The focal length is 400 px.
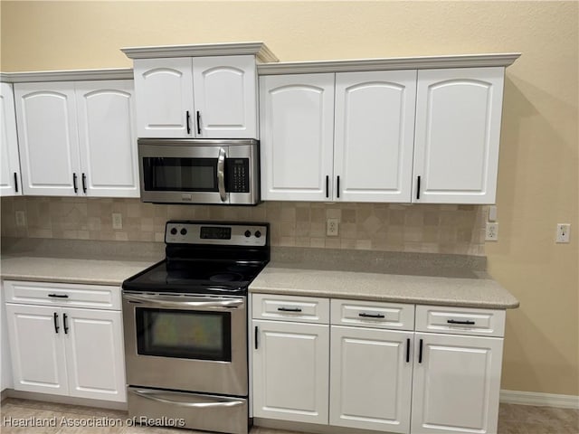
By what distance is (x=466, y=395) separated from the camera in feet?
6.75

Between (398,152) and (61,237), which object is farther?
(61,237)

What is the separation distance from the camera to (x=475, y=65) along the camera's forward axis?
204 cm

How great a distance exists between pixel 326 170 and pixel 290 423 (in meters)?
1.45

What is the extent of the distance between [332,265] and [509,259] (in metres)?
1.08

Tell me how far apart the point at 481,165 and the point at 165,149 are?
1.73m

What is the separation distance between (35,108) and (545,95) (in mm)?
3063

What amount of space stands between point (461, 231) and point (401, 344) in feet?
2.82

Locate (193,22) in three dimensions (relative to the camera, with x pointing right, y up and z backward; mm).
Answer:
(-623, 1261, -2619)

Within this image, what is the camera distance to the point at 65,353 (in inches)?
95.4

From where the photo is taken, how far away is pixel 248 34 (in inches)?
101

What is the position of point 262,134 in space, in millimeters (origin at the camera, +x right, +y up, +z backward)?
(-152, 471, -2303)

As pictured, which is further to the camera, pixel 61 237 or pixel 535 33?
pixel 61 237

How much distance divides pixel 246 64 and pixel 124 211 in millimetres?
1393

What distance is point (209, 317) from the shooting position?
7.20 ft

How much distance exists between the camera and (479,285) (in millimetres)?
2211

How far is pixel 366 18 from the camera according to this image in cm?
243

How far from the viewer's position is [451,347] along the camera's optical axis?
6.66ft

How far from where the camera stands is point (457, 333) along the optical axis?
202cm

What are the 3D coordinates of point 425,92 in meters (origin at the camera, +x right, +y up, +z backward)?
(0.71, 0.65, -2.11)

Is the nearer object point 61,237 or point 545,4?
point 545,4
